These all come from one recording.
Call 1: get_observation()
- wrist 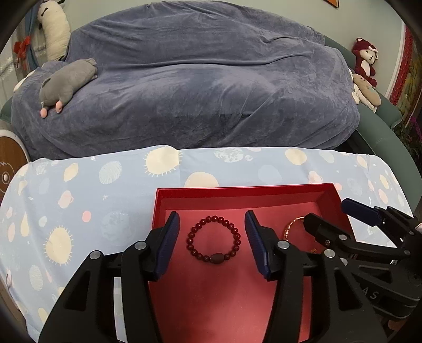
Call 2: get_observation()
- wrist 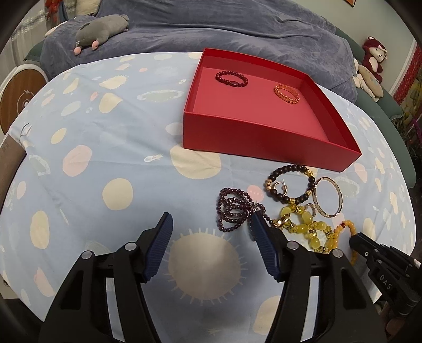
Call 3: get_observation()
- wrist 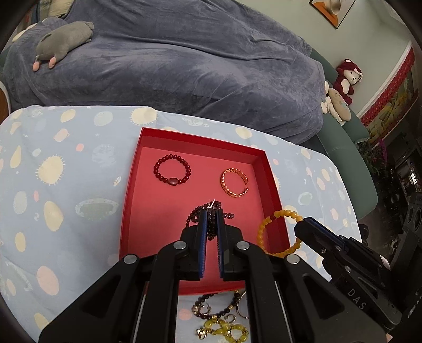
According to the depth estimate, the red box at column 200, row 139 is 28 cm from the camera.
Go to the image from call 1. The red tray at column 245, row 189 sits 18 cm from the camera.
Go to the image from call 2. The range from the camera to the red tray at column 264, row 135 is 15 cm.
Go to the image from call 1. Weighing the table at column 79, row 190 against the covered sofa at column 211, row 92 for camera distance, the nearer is the table.
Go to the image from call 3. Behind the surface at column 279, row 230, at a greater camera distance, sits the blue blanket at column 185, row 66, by 40 cm.
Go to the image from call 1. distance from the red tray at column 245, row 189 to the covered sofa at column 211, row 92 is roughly 54 cm
